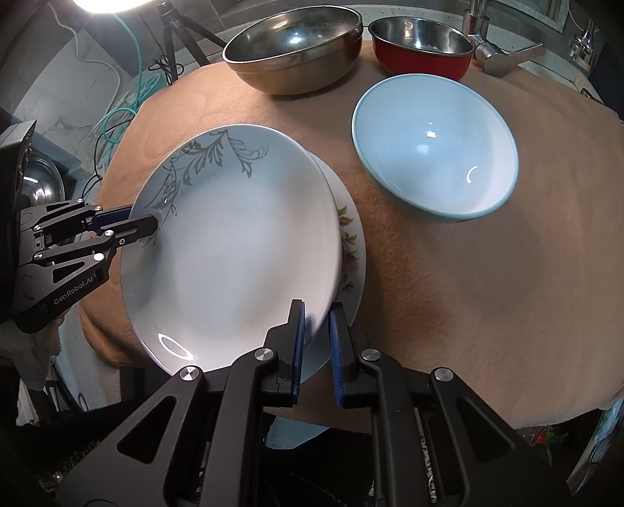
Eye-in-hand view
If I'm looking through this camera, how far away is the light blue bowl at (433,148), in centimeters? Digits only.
15.0

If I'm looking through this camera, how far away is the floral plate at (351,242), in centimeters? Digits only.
14.6

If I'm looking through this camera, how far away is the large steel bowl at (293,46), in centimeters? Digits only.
20.6

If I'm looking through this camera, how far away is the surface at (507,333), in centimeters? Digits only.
12.7

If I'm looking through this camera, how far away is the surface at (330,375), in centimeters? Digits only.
15.4

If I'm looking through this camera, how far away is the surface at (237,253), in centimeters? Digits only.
16.2

